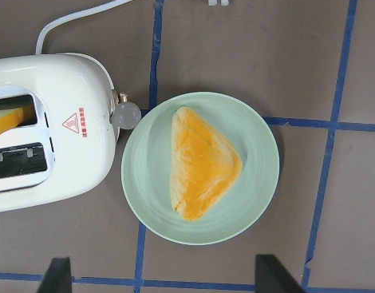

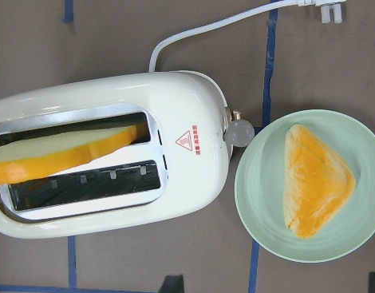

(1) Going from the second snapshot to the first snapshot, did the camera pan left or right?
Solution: Right
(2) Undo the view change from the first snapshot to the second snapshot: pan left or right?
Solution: Right
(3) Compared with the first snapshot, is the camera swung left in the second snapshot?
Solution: Yes
